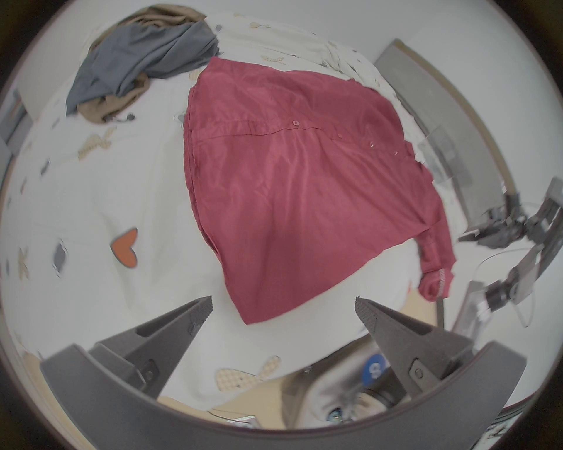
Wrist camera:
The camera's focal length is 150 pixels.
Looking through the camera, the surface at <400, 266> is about 22.9 centimetres away.
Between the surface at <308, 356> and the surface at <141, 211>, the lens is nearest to the surface at <141, 211>.
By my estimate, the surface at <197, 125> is 17.5 centimetres from the camera.
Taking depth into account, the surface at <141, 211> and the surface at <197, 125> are 13.9 centimetres apart.
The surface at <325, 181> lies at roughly 20.5 centimetres from the camera.
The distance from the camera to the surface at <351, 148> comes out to 26.0 centimetres.
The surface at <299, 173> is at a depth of 19.6 centimetres.
